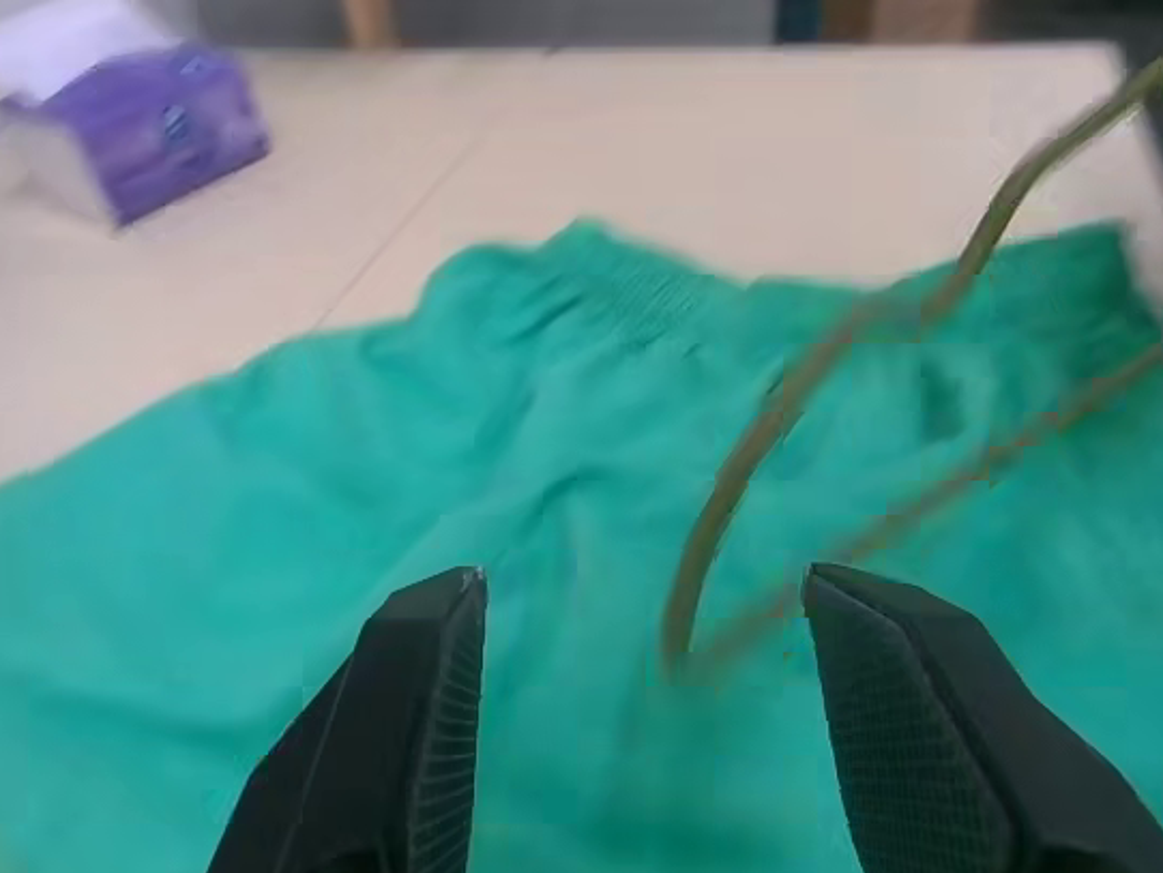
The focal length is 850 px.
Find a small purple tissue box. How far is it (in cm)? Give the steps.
Pixel: (151, 127)
Edges: (35, 173), (247, 90)
Size in pixels = √((247 - 35)² + (173 - 90)²) = 228 px
True size ≈ 14.0 cm
Distance from the camera = focal length × true size / size in pixels = 850 × 14.0 / 228 = 52.2 cm
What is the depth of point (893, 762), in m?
0.079
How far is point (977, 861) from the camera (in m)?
0.064
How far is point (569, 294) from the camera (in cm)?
34.1
